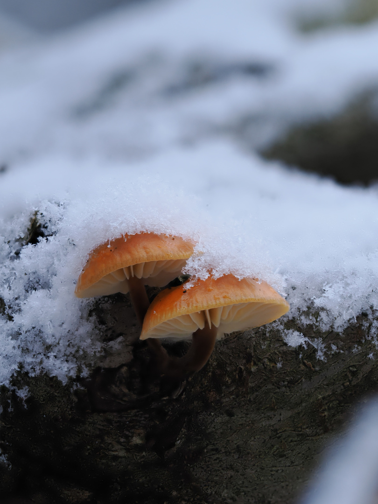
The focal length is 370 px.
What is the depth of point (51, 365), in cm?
10.4
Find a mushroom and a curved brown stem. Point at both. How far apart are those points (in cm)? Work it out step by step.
Mushroom: at (209, 315), depth: about 9.2 cm
Curved brown stem: at (140, 313), depth: about 9.8 cm
Difference in the image plane: about 1.8 cm
Depth difference = 9.8 - 9.2 = 0.6 cm
Total distance = sqrt(difference in the image plane^2 + depth difference^2) = sqrt(1.8^2 + 0.6^2) = 1.9 cm
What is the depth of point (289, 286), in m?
0.11
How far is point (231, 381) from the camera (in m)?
0.11
